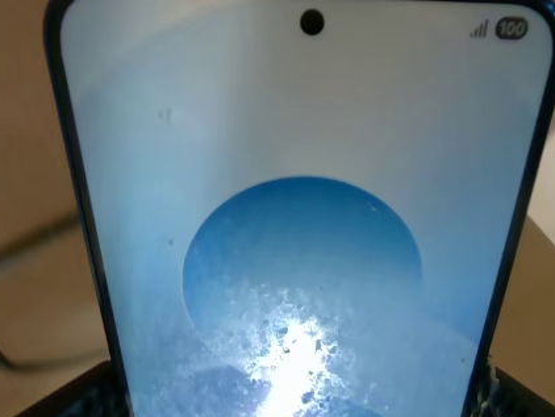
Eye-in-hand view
how far do my fingers have to go to hit the phone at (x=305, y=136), each way
Reply in plain English.
Answer:
Measured from the fingertips in the gripper frame, the phone lies 0.1 cm right, 5.6 cm up and 0.1 cm back.
